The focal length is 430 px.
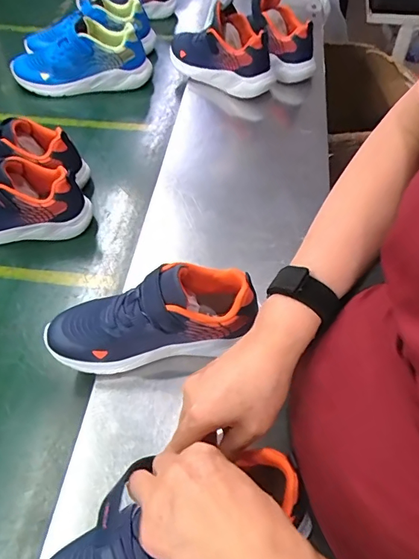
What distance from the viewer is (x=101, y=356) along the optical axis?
0.457 meters

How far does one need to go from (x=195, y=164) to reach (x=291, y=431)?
0.514 metres

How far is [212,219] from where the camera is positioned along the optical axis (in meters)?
0.620

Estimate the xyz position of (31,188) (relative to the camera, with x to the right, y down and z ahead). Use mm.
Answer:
(-265, -135, 641)

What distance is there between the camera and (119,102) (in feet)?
2.868

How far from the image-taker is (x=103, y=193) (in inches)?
27.73

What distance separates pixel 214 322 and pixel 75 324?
6.06 inches

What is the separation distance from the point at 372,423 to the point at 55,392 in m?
0.373

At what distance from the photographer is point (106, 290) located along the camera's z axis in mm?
592

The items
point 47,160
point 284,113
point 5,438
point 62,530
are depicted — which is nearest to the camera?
point 62,530

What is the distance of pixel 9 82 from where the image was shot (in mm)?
879

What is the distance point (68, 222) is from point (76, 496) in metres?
0.363

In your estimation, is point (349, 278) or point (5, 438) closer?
point (349, 278)

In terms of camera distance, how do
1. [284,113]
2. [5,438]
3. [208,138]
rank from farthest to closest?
[284,113]
[208,138]
[5,438]

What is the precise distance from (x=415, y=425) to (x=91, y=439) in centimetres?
33.0

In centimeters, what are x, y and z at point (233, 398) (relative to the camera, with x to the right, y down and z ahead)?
(1.7, 8.6, 31.1)

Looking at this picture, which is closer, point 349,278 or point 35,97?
point 349,278

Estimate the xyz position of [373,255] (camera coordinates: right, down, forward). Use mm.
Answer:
(124, -18, 324)

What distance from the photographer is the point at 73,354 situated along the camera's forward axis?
1.513 feet

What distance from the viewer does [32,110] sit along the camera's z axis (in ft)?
2.955

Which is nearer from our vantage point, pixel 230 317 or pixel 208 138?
pixel 230 317

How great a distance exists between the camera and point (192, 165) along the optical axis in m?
0.734

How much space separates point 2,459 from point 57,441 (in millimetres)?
56
